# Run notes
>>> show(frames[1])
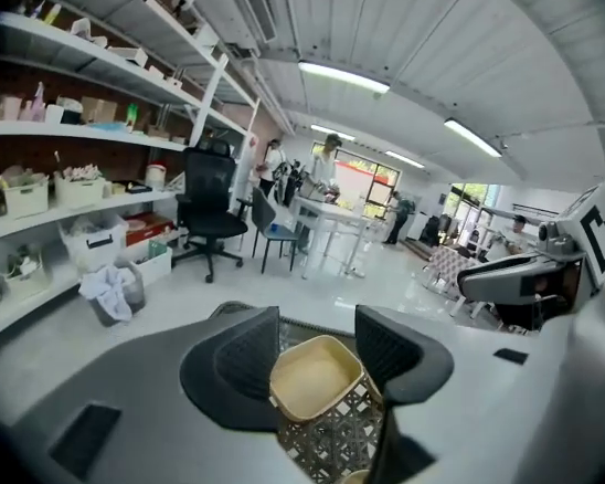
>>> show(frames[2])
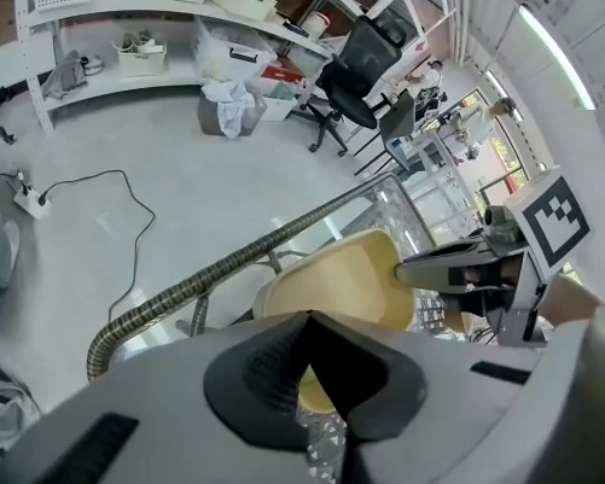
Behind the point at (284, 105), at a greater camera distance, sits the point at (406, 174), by 0.84m.
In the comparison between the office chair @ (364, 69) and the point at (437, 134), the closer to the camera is the office chair @ (364, 69).
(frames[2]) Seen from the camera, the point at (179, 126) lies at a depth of 0.79m.
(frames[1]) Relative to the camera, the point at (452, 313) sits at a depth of 1.63m.
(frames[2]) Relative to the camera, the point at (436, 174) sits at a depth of 1.27m.
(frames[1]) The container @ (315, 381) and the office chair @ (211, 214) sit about 1.53m from each other.
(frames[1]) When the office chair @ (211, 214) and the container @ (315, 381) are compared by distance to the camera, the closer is the container.
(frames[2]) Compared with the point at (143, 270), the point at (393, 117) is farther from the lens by 0.61m.
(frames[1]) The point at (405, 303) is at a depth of 1.76m.
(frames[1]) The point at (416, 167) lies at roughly 3.99m from the camera.
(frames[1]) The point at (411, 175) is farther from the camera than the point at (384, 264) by 1.33m.
